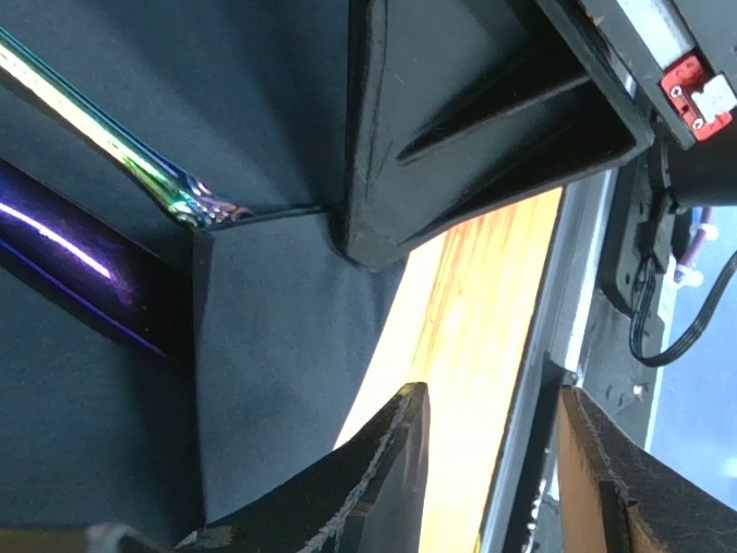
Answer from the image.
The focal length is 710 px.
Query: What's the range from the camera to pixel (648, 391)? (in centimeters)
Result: 37.8
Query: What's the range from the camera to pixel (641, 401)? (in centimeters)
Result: 37.2
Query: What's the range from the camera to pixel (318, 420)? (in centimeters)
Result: 18.4
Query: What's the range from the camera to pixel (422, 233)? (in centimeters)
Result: 18.1
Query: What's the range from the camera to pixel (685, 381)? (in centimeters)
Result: 44.7
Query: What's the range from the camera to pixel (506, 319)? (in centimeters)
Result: 26.4
